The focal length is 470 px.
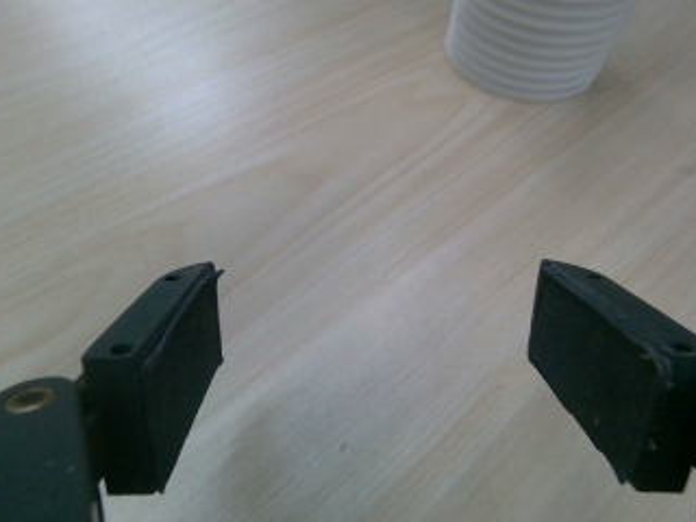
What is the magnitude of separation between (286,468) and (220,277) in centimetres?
6.3

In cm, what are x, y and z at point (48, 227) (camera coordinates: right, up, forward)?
(-10.4, 1.2, 16.0)

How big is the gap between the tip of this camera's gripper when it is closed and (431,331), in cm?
4.0

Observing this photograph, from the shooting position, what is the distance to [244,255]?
15.8cm

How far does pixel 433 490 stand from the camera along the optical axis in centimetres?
12.0

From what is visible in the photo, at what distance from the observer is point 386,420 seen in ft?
0.426

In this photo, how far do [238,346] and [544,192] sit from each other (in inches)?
4.96

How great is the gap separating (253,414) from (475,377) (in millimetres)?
64

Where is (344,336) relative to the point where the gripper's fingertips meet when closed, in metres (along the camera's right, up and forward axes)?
(-0.007, -0.015, 0.030)

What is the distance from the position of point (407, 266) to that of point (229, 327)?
0.201 feet

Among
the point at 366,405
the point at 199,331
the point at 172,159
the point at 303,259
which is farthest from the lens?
the point at 172,159

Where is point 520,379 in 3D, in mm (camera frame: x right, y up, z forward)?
(50, -34, 139)

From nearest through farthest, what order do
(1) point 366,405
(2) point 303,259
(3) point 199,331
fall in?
1. (3) point 199,331
2. (1) point 366,405
3. (2) point 303,259

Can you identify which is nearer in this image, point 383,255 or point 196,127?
point 383,255

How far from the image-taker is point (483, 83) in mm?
216

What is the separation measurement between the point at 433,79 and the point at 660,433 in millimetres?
184

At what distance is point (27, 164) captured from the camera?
0.176 metres

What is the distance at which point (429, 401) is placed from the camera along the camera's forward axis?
13.4cm

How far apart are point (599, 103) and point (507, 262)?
0.106 m

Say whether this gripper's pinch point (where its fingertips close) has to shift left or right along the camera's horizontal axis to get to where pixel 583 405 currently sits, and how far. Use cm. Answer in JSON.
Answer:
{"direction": "right", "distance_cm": 3.7}

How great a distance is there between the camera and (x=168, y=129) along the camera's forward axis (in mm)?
191

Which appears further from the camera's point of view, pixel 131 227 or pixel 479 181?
pixel 479 181

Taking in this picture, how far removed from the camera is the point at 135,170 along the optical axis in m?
0.177

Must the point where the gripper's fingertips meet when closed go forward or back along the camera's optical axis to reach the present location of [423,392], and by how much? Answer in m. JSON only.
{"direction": "forward", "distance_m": 0.021}

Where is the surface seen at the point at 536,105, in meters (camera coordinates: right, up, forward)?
(0.083, 0.069, 0.211)

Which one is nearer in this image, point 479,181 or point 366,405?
point 366,405

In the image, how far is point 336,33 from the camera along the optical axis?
23.5 cm
